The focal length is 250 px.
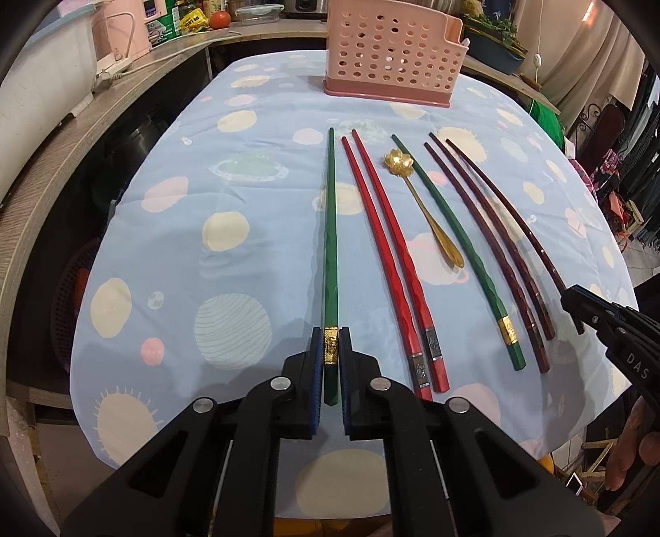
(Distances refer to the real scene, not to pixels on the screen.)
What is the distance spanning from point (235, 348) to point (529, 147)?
0.457 meters

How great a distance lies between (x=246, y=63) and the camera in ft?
1.182

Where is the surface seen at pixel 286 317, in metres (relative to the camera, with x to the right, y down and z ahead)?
(-0.026, 0.028, 0.143)

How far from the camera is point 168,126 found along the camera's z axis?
0.454 m

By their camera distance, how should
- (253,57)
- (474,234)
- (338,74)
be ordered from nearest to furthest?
1. (474,234)
2. (338,74)
3. (253,57)

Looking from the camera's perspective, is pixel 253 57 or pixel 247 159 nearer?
pixel 247 159

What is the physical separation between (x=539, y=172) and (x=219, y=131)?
406mm

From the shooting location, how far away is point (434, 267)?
16.4 cm

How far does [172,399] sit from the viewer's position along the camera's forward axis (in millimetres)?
113

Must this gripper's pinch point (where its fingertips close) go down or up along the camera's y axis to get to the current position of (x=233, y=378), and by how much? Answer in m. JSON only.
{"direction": "down", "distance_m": 0.027}

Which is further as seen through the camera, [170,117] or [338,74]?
[170,117]

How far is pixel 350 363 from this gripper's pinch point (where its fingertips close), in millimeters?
44

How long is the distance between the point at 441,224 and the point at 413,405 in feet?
0.506

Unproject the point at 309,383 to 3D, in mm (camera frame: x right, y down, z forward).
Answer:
(-7, 38, 77)

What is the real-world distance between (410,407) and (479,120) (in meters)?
0.392

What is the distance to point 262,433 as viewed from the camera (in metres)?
0.052

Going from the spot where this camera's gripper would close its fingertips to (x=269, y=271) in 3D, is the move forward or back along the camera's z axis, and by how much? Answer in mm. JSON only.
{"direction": "forward", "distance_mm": 25}

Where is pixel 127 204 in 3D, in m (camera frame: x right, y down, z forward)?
(-0.193, -0.060, 0.177)

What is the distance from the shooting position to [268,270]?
0.512 ft

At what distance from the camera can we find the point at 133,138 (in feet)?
1.124

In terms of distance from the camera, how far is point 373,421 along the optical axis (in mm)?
62

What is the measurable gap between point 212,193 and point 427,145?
0.212 m

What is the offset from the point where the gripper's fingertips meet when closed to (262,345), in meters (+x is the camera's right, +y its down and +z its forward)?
(-0.038, 0.009, 0.004)

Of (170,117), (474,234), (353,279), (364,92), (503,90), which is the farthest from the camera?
(503,90)

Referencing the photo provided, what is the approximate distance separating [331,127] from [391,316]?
197 millimetres

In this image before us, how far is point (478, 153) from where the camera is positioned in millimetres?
237

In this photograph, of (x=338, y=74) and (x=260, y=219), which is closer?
(x=260, y=219)
